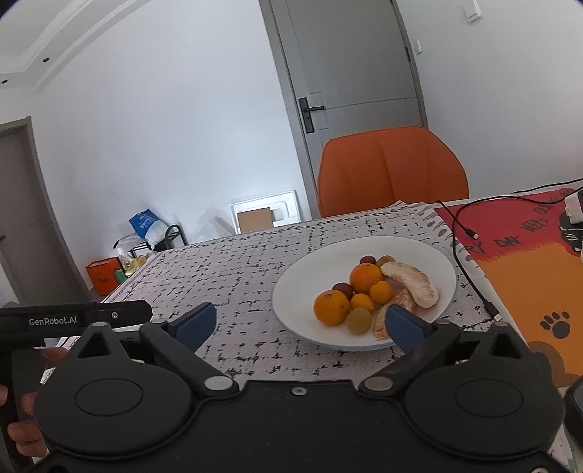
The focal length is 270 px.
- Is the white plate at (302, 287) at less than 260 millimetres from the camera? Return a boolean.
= False
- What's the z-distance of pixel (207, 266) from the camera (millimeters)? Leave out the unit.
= 508
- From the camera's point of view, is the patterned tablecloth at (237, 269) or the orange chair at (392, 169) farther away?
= orange chair
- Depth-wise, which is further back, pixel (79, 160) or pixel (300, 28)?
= pixel (79, 160)
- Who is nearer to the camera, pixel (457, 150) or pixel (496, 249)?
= pixel (496, 249)
